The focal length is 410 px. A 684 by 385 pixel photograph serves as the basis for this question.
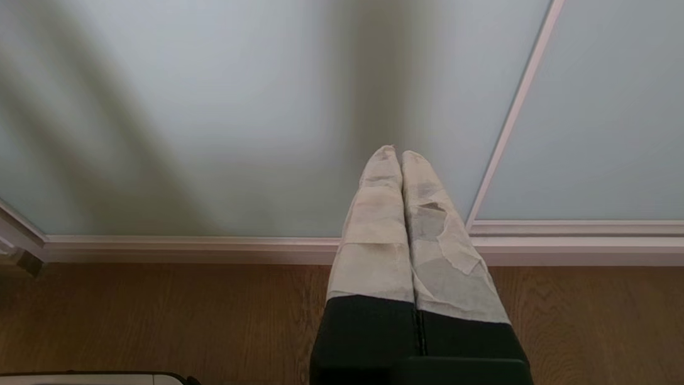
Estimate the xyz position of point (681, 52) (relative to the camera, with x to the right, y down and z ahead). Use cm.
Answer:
(36.7, -15.1, 41.7)

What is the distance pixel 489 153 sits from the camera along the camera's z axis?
559 millimetres

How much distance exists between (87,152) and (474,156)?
54.8cm

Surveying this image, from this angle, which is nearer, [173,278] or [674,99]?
[674,99]

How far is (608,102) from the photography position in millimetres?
476

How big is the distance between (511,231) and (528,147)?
24.5 cm

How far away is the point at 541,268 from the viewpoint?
0.832m

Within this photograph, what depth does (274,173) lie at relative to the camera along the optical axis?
2.018 feet

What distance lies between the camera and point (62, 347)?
0.746 meters

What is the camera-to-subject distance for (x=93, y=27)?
0.421 metres

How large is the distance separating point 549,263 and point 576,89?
0.480 m

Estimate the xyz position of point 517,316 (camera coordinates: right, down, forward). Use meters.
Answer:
(0.343, 0.242, 0.786)

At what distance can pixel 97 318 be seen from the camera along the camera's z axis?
2.541 feet

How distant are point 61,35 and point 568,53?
53.7 centimetres

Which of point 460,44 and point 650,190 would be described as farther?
point 650,190

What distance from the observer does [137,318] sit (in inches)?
30.43

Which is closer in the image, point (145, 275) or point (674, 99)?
point (674, 99)

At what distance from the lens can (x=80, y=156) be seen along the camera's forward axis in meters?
0.596

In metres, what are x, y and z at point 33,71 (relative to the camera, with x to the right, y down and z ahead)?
(-0.351, -0.138, 0.471)

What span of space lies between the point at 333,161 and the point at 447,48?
231 mm

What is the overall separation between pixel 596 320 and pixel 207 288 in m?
0.768
